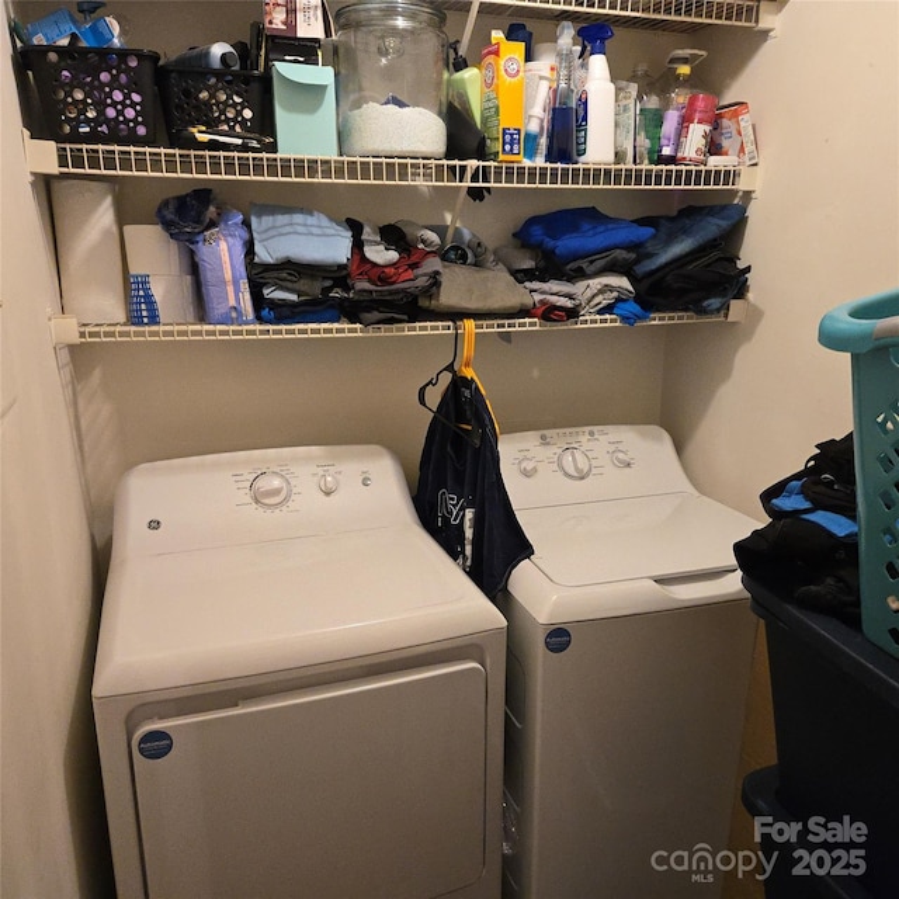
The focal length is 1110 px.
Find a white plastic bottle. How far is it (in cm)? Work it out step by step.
Pixel: (597, 99)
Edges: (596, 23), (599, 162)
Size in the image = sqrt((599 - 596)^2 + (162 - 23)^2) = 139 px
Real size ≈ 27.9 cm
Depth = focal length * real size / size in the image = 1110 * 27.9 / 139 = 222.8 cm
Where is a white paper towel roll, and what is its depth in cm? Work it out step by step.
Pixel: (89, 250)
Edges: (77, 180), (100, 322)
Size in the image = sqrt((100 - 77)^2 + (322 - 180)^2) = 144 px
Real size ≈ 27.4 cm
Depth = focal length * real size / size in the image = 1110 * 27.4 / 144 = 211.2 cm
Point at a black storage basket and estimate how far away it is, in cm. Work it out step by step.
Pixel: (94, 93)
Edges: (24, 63), (155, 111)
Size in the image = sqrt((155 - 24)^2 + (111 - 63)^2) = 140 px
Real size ≈ 24.6 cm
Depth = focal length * real size / size in the image = 1110 * 24.6 / 140 = 195.0 cm
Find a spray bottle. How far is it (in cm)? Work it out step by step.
Pixel: (563, 100)
Edges: (561, 162), (566, 23)
Size in the image = sqrt((566 - 561)^2 + (162 - 23)^2) = 139 px
Real size ≈ 28.0 cm
Depth = focal length * real size / size in the image = 1110 * 28.0 / 139 = 223.6 cm
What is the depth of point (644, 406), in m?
2.754
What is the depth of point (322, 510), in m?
2.271
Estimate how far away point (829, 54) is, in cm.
213.5
